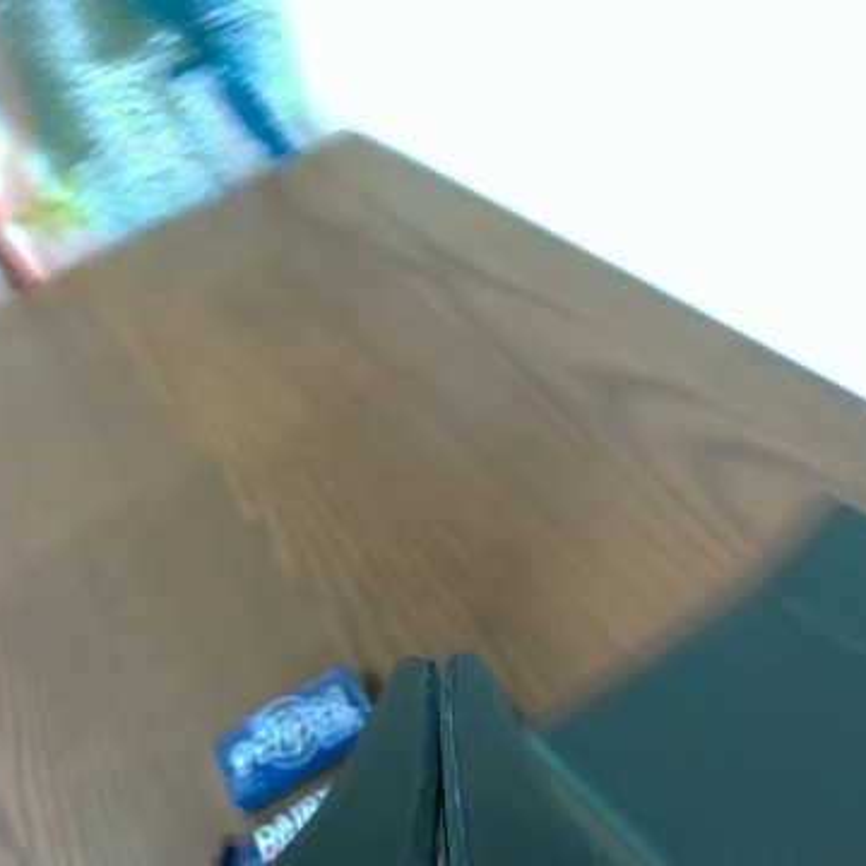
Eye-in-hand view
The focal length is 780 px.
What is the true length of the blue packet at 294,737, not its size in pixels? [centimetres] 7.7
Is the breadth of the blue packet at 294,737 smaller than 3 cm? Reply YES or NO. NO.
Range to the blue packet at 294,737? [centimetres] 38.1
